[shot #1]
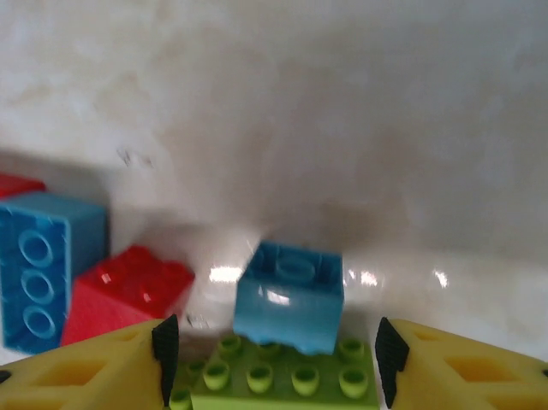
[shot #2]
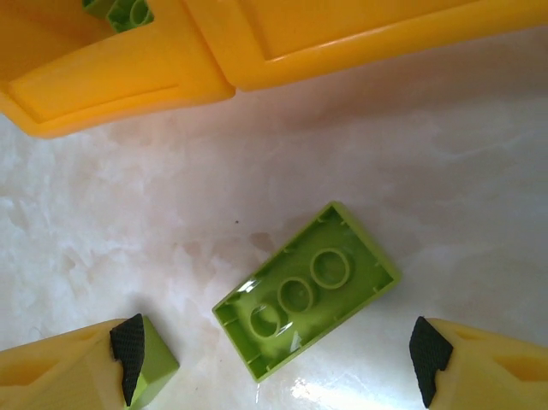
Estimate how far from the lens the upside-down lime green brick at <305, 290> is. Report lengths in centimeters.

11.6

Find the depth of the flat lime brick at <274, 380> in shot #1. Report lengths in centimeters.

11.9

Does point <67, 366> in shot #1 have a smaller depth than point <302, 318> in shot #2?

yes

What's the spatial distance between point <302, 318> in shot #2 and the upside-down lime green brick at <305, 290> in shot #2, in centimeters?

1.0

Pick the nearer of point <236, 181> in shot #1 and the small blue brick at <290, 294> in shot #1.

small blue brick at <290, 294> in shot #1

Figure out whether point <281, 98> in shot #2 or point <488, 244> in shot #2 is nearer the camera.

point <488, 244> in shot #2

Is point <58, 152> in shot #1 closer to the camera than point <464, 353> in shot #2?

no

